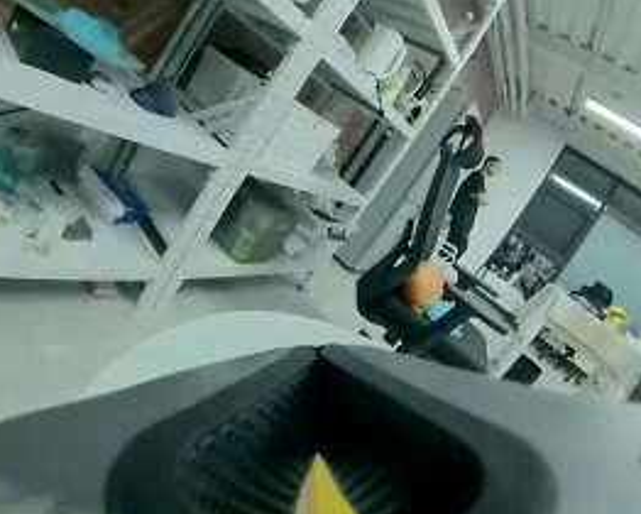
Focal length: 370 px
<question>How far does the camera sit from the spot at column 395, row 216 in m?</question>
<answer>2.55 metres</answer>
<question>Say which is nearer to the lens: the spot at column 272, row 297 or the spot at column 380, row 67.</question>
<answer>The spot at column 380, row 67</answer>
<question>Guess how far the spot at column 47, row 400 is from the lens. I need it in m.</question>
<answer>0.72 metres</answer>
